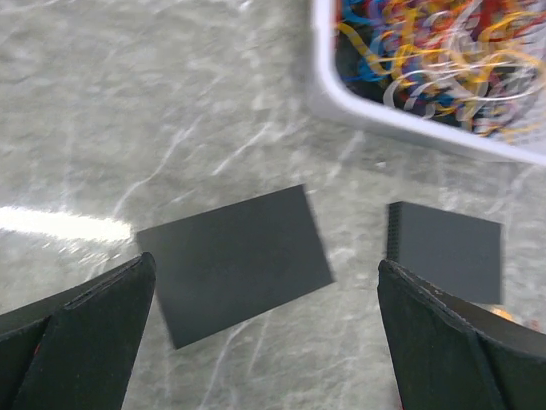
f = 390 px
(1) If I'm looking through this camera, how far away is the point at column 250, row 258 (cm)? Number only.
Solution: 34.3
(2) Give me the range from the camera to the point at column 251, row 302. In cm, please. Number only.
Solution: 33.7
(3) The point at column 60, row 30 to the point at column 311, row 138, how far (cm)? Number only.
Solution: 24.7
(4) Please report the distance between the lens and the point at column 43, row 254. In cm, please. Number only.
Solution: 30.6
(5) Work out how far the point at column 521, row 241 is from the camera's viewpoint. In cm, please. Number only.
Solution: 51.9
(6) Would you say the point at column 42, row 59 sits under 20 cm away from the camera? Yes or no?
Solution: no
